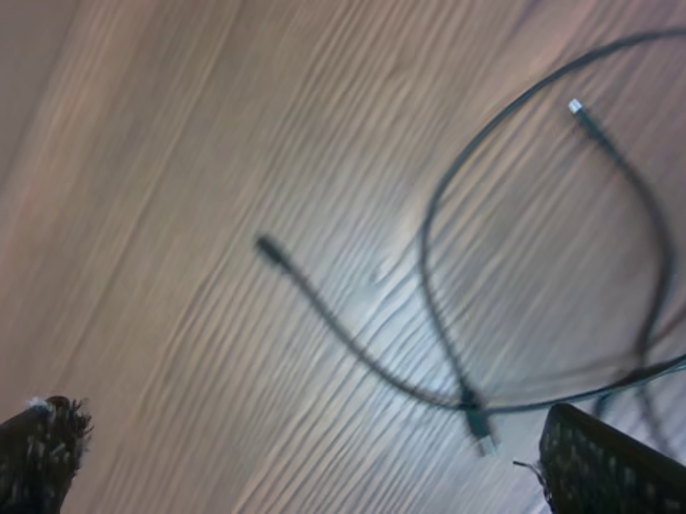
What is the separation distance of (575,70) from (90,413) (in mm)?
468

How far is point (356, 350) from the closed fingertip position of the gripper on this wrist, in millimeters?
243

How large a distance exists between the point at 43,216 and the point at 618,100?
477 millimetres

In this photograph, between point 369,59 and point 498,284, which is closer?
point 498,284

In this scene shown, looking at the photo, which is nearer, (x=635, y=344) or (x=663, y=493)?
(x=663, y=493)

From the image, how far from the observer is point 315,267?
0.34 meters

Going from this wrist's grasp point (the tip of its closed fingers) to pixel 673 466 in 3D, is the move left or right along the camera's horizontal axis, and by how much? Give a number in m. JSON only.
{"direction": "right", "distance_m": 0.054}

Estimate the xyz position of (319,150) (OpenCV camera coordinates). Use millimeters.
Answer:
(-18, -79, 344)

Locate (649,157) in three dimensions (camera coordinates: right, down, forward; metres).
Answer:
(0.182, -0.059, 0.284)

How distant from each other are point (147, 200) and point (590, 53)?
344mm

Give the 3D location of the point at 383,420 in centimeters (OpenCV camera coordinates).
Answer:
(2.8, 11.5, 32.9)

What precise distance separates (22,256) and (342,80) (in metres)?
0.35

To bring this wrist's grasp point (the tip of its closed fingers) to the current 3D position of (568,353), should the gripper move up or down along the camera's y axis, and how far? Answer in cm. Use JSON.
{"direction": "down", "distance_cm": 2.6}

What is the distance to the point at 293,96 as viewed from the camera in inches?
13.80

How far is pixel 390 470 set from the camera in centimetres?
32.8

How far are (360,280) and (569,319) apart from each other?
136 millimetres

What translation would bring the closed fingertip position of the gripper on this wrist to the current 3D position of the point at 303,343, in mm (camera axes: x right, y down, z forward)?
(-24, 30, 252)

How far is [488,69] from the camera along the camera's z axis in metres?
0.31

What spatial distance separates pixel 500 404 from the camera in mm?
307

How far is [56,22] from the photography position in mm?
413

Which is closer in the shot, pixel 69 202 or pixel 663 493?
pixel 663 493

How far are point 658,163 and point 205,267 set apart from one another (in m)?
0.32

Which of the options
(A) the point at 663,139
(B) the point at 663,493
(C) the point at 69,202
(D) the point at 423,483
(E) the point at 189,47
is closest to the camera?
(B) the point at 663,493

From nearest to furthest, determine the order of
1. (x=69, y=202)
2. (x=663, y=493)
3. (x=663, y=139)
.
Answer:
(x=663, y=493) < (x=663, y=139) < (x=69, y=202)

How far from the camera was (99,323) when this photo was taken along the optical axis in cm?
40.4

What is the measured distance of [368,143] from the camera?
0.33 metres

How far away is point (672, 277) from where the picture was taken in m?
0.28
